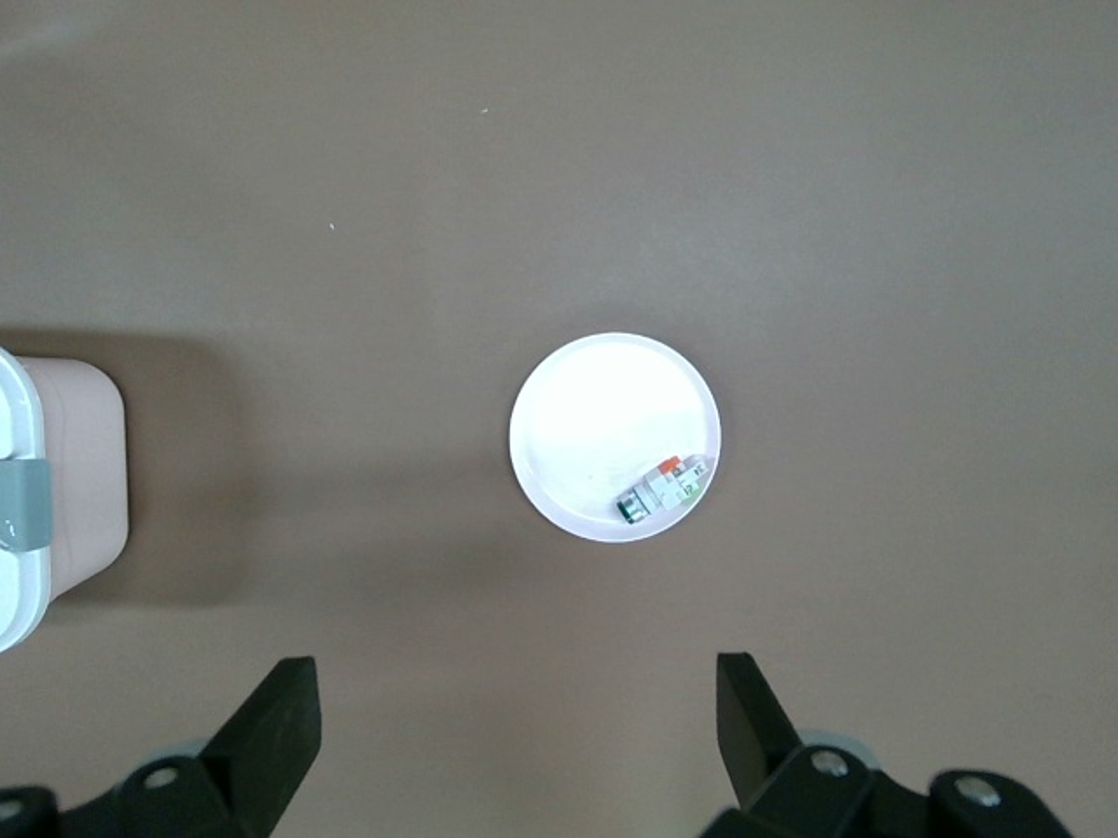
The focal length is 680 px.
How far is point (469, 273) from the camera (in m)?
0.598
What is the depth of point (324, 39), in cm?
58.0
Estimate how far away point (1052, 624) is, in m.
0.616
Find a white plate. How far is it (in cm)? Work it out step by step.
Pixel: (612, 405)
Edge pixels: (510, 438), (720, 438)
Size in pixels = 720 − 510 = 210 px
Physical size ≈ 18.5 cm
Distance = focal length × physical size ÷ size in pixels = 680 × 18.5 ÷ 210 = 59.9 cm
